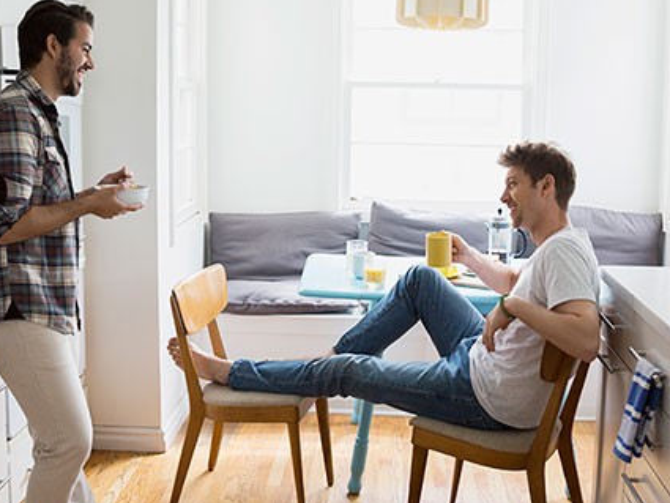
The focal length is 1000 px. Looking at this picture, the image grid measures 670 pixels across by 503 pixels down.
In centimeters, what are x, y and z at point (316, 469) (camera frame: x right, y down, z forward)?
(-7, 82, 388)

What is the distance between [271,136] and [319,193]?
39cm

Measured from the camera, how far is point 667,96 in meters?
4.97

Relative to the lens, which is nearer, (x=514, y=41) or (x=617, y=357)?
(x=617, y=357)

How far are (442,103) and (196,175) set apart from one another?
1339mm

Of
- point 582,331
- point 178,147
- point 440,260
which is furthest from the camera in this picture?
point 178,147

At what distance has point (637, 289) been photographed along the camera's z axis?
2.81m

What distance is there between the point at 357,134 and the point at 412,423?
2521 millimetres

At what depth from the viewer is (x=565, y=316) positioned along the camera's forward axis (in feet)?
8.58

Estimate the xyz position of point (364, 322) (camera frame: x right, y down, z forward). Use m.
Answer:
(0.10, 0.24, 3.43)

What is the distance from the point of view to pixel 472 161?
5.27 metres

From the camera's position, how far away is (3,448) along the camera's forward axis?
3112 mm

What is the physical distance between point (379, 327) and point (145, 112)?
1.24 meters

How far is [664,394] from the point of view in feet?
8.07

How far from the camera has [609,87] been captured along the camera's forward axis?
507cm

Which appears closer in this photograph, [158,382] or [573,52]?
[158,382]

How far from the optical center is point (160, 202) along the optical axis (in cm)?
391

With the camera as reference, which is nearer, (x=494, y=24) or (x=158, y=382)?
(x=158, y=382)

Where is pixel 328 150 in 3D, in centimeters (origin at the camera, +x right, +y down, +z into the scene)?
(-3, -53, 522)

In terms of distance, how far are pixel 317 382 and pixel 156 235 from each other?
3.38 ft

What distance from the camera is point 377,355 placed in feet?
11.4

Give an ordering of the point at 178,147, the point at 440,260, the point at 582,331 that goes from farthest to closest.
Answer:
the point at 178,147 > the point at 440,260 > the point at 582,331

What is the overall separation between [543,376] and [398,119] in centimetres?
272
